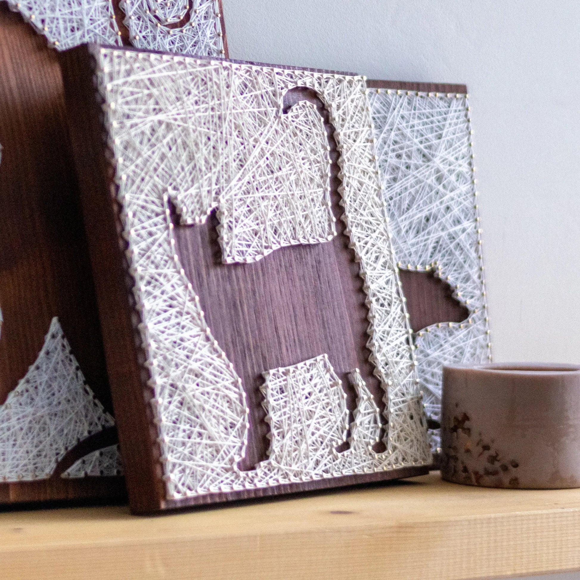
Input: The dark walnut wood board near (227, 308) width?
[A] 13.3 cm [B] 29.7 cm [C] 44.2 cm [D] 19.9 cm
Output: D
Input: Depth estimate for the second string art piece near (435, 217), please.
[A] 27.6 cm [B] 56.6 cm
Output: B
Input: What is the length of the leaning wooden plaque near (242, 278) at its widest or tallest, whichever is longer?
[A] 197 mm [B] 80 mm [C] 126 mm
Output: A
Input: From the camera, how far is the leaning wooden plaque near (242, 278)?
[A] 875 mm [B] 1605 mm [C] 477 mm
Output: C
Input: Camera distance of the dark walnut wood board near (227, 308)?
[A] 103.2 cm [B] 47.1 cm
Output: B
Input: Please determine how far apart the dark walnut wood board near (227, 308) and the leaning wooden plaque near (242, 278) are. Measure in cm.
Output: 1.6 cm
